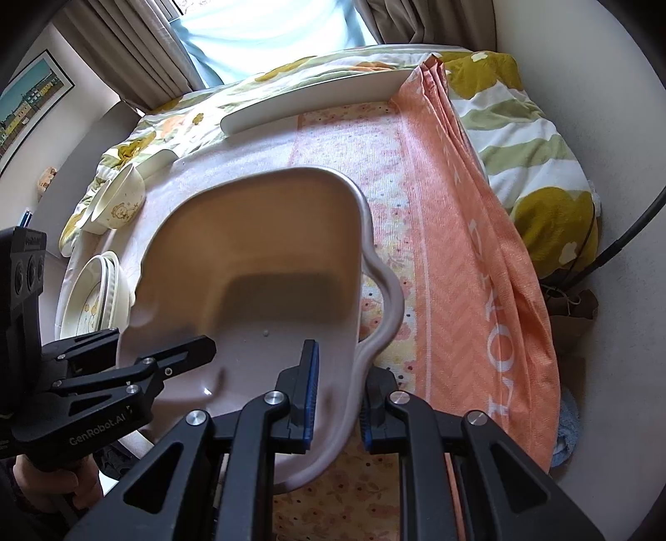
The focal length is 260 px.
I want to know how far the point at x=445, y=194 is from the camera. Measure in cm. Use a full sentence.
The z-distance from the camera to the point at x=445, y=194 is 16.0 centimeters.
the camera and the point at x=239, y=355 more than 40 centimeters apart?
no
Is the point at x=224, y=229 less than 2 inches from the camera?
no
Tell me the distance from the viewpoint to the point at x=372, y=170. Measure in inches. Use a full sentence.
Measured from the camera, the point at x=372, y=170 is 7.5 inches away.
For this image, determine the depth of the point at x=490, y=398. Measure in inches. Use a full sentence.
The point at x=490, y=398 appears at a camera distance of 4.1 inches.
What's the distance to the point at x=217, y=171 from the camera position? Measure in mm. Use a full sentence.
The range from the camera to the point at x=217, y=171 is 262 millimeters.
